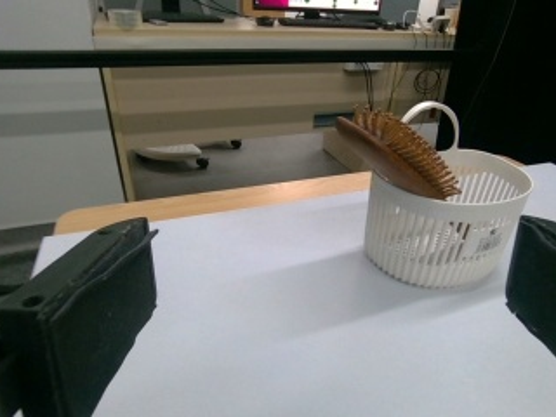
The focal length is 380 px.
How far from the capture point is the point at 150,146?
1474 millimetres

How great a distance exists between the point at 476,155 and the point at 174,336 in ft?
1.210

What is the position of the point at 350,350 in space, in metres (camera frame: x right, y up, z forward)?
(0.058, -0.115, 0.303)

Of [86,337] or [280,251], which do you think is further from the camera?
[280,251]

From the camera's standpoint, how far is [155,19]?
141.6cm

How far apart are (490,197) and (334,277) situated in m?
0.206

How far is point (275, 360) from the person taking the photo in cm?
29.3

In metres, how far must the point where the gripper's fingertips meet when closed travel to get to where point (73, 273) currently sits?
0.067

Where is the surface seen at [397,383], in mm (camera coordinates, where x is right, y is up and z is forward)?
(89, -131, 278)

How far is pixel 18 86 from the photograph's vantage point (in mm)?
1200

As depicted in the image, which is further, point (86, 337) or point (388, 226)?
point (388, 226)

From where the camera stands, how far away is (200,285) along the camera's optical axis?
36.5cm

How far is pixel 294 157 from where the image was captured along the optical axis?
7.381ft

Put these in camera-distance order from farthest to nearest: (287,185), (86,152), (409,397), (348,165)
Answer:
(348,165) → (86,152) → (287,185) → (409,397)

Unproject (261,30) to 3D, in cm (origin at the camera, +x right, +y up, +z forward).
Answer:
(-6.0, 65.3, 138.1)

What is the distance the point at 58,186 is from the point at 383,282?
136.9 centimetres

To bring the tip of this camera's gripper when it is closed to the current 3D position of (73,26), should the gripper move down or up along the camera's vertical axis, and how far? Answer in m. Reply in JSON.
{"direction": "up", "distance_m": 0.566}

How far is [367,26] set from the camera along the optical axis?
1.645 meters

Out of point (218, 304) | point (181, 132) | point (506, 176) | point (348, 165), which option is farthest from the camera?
point (348, 165)

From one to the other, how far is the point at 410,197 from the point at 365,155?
58 millimetres

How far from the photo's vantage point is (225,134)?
1556mm

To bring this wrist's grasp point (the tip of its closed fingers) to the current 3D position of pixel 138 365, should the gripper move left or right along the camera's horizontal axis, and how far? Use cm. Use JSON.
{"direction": "left", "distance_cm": 11.8}

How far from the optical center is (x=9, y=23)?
1.110 m

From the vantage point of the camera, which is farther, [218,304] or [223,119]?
[223,119]

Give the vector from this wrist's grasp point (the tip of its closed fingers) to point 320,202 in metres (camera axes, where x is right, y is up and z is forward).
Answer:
(0.045, 0.016, 0.403)

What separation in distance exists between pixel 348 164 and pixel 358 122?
6.033ft

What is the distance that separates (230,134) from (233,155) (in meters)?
0.687
